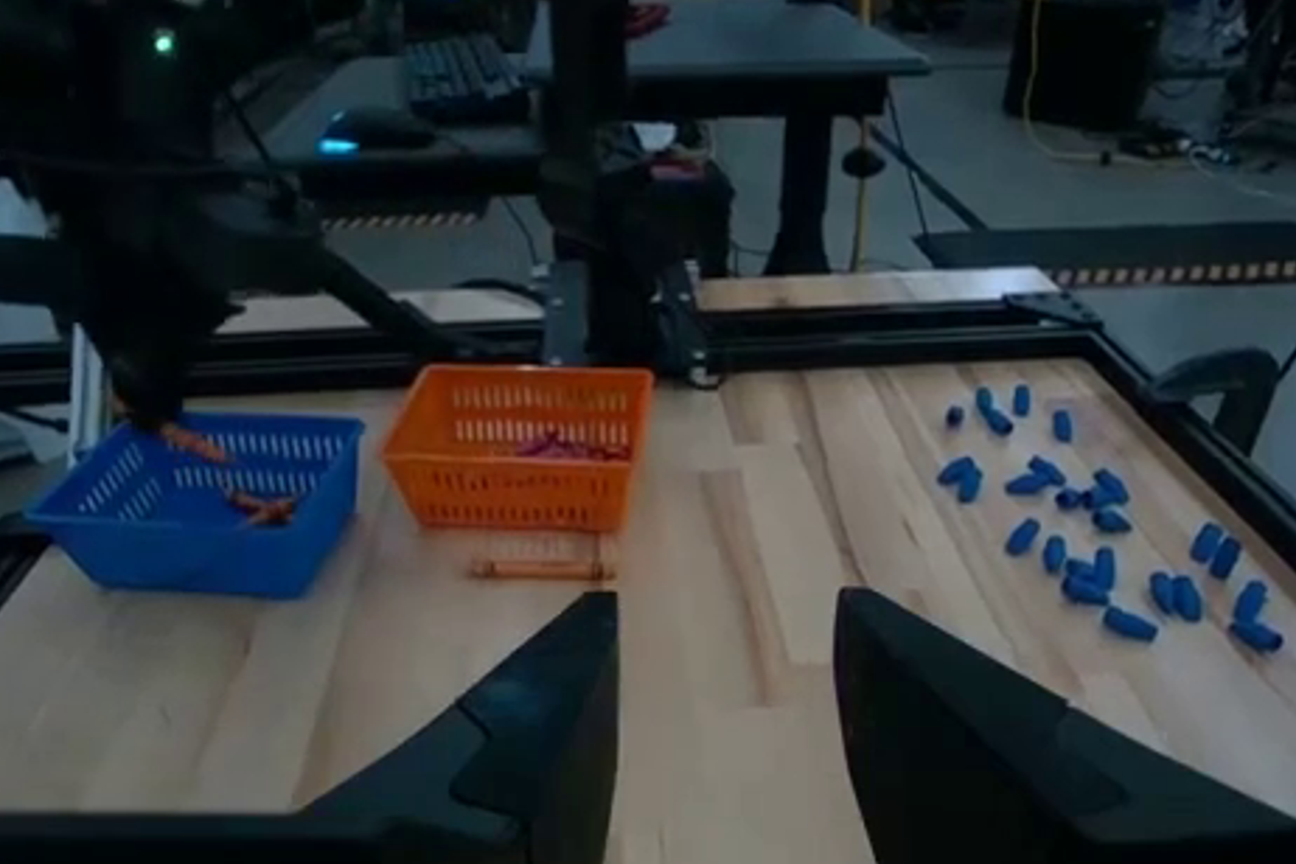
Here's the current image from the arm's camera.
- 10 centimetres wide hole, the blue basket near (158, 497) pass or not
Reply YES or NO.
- NO
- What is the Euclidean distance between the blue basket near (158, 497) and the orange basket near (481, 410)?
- My estimate is 20.6 centimetres.
